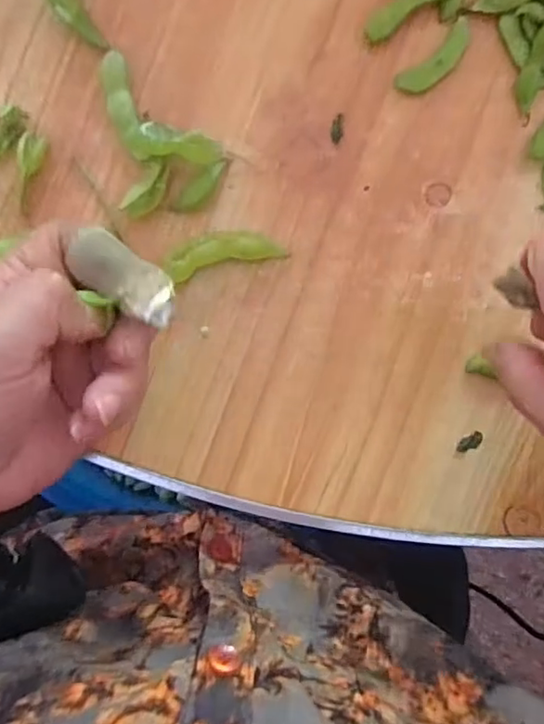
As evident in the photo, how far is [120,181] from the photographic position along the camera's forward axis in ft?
0.961

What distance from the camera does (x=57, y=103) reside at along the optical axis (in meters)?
0.295

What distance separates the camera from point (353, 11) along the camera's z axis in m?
0.299

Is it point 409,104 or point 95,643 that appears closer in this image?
point 95,643

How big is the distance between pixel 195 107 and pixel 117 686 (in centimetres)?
25.1

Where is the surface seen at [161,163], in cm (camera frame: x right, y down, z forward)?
(-5.0, -8.9, 28.7)

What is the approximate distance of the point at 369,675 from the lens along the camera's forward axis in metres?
0.252

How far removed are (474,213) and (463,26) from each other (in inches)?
3.47

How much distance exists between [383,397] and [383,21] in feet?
0.576

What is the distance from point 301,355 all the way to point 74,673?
0.165m

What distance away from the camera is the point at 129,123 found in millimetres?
284

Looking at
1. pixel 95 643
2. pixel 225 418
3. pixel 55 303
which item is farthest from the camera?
pixel 225 418

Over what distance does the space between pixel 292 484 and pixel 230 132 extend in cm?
16.9

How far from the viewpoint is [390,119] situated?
0.975ft

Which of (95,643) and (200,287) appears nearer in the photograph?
(95,643)

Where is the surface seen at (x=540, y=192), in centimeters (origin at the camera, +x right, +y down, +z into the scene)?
(13.2, -8.2, 29.7)

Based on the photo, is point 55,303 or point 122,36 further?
point 122,36

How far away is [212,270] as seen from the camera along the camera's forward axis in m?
0.291

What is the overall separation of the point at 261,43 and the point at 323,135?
0.051m

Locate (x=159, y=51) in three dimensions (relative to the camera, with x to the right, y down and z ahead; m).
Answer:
(-0.051, -0.143, 0.296)

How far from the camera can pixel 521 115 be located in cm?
29.8

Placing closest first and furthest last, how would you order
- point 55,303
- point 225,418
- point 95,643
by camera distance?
point 55,303 → point 95,643 → point 225,418

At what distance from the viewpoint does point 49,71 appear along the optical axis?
29.5 cm
